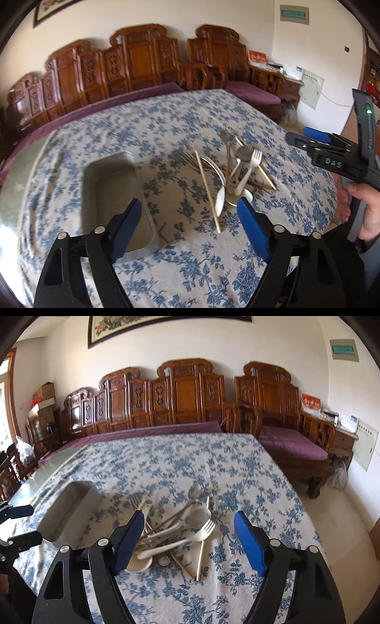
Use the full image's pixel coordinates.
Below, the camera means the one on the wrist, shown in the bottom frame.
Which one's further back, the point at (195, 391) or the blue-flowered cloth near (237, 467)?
The point at (195, 391)

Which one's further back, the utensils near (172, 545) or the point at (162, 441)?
The point at (162, 441)

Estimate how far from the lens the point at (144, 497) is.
35.6 cm

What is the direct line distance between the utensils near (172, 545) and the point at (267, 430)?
113.1 cm

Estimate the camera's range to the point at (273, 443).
77.8 cm

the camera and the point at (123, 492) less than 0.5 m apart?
Yes

